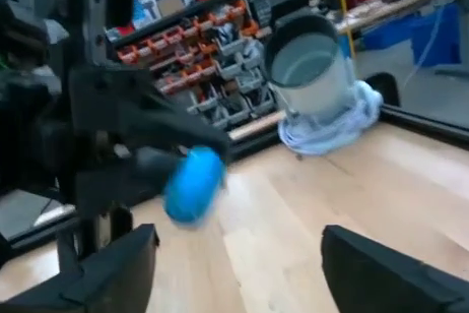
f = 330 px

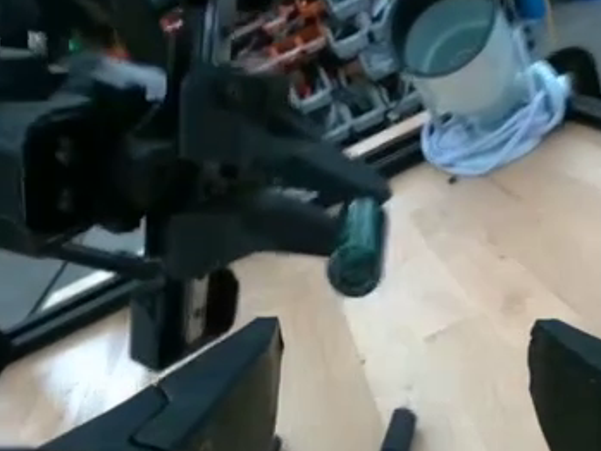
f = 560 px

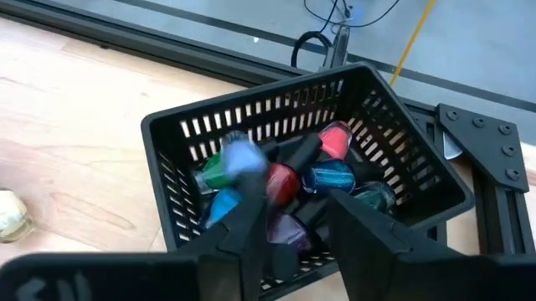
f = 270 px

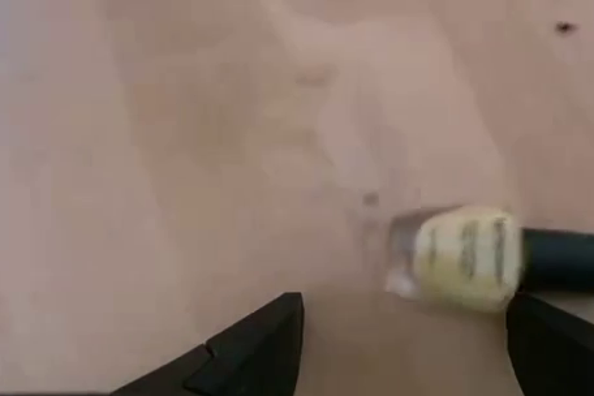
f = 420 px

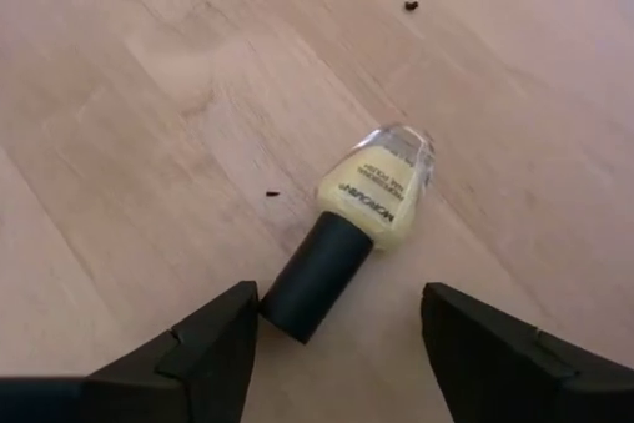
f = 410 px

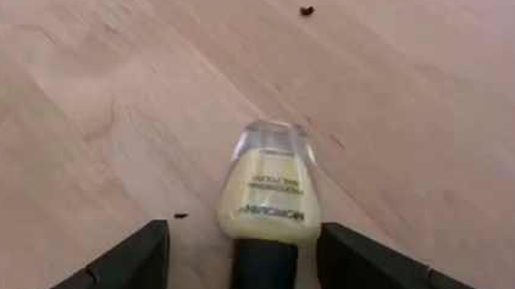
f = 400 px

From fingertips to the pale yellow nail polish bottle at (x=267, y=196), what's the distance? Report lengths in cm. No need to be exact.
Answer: 2
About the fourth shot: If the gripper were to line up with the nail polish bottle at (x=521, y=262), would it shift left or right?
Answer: right
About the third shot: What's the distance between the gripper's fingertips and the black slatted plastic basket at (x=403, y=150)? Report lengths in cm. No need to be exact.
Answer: 10
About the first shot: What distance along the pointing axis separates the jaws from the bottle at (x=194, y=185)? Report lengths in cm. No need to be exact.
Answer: 2
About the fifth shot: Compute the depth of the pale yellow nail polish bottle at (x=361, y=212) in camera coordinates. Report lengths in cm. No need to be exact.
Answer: 10
